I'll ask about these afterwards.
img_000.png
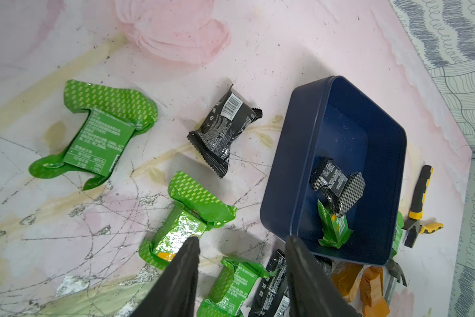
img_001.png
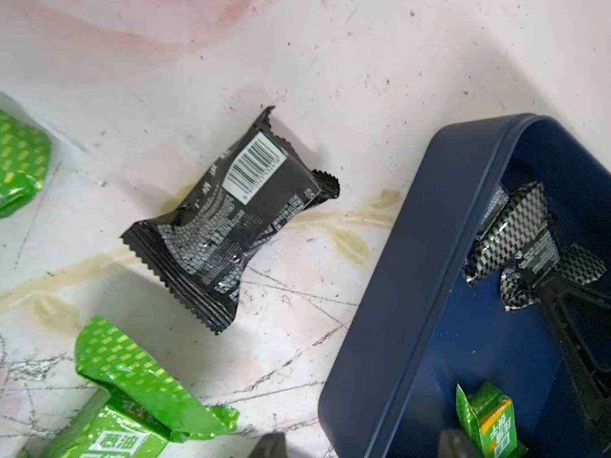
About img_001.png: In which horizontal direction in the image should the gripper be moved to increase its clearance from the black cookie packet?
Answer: right
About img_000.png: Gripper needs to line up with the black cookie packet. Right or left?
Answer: right
